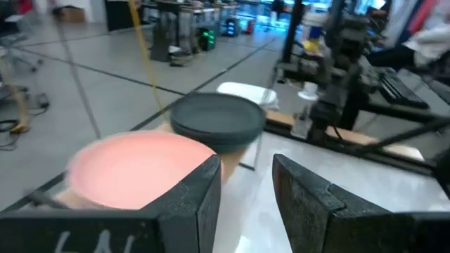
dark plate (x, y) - [218, 121]
